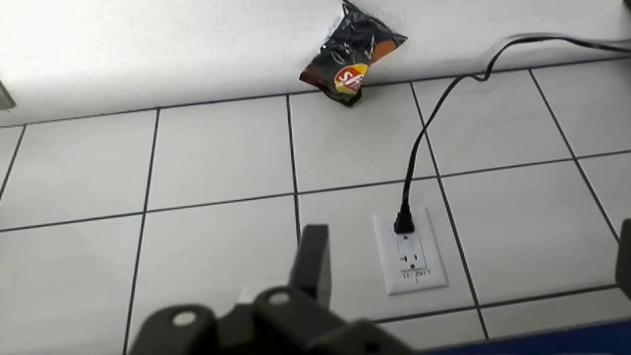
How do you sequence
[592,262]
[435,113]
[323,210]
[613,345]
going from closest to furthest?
[613,345] < [592,262] < [323,210] < [435,113]

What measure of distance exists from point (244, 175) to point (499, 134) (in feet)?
1.247

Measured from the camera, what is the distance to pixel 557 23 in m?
0.784

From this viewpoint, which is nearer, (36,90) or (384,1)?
(384,1)

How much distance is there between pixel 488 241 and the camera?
66.7 cm

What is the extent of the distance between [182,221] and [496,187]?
428 mm

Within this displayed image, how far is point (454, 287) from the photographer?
2.075ft

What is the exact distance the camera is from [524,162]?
29.43 inches

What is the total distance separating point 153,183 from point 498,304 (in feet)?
1.620

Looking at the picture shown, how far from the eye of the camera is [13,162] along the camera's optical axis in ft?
2.752

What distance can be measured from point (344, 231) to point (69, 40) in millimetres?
464

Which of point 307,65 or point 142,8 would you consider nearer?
point 142,8

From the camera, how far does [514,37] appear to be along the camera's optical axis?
2.632 ft

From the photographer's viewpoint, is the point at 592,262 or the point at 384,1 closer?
the point at 592,262

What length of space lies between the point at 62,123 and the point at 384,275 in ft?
1.862

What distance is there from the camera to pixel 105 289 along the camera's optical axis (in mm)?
679

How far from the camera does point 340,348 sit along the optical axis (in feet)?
0.299

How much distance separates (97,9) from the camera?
754 millimetres

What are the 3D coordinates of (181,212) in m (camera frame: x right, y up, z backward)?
(-0.179, -0.048, -0.748)

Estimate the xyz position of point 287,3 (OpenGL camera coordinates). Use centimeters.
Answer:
(-3.7, 23.8, -75.1)

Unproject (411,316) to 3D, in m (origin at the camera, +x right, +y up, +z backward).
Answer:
(0.112, -0.162, -0.617)

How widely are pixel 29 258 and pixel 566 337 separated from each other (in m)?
0.674

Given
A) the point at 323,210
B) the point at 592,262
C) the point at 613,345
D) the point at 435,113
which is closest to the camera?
the point at 613,345
